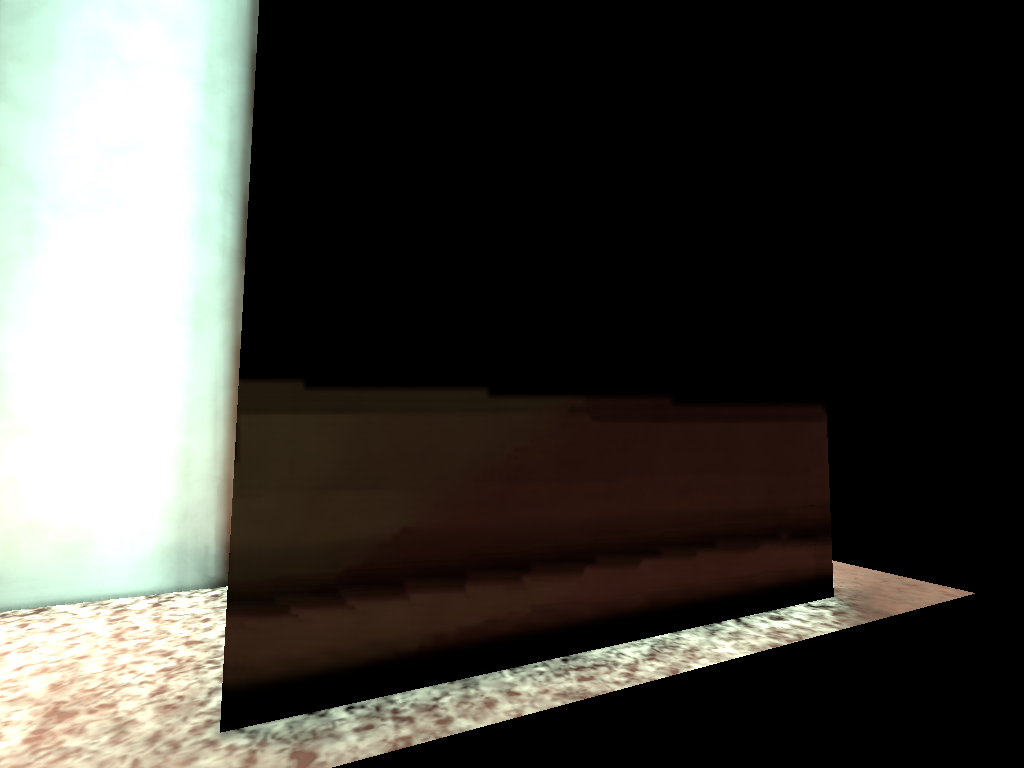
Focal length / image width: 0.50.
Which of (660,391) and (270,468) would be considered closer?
(270,468)

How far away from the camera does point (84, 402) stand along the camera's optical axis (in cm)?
175.8

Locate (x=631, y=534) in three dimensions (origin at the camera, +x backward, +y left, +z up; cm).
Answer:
(-147.3, -33.5, -42.2)

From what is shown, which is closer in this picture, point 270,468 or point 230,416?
point 270,468

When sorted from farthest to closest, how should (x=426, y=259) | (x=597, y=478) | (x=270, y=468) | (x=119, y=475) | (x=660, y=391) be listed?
(x=119, y=475) → (x=660, y=391) → (x=597, y=478) → (x=426, y=259) → (x=270, y=468)

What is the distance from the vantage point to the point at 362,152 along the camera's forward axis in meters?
1.202

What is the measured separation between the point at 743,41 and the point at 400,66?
1.307 m

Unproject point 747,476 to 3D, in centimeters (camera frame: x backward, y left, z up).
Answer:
(-170.2, -76.2, -29.9)

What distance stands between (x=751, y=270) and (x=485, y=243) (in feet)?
3.242

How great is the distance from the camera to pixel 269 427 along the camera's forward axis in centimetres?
107.5

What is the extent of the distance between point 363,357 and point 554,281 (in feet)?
1.812

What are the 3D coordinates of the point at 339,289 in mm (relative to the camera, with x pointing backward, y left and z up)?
(-1157, 380, 208)

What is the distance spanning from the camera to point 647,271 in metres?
1.569

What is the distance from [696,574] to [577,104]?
4.638 feet

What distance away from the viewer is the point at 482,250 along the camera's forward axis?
4.344 ft

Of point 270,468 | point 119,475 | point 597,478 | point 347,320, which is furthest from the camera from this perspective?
point 119,475

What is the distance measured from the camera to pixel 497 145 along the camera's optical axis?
4.479ft

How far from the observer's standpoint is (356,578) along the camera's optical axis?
3.710 ft

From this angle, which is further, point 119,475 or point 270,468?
point 119,475

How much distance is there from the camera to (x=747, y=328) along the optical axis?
68.97 inches

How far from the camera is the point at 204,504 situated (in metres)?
1.894

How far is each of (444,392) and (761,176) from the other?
1404 mm

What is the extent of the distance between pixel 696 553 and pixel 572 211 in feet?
3.500
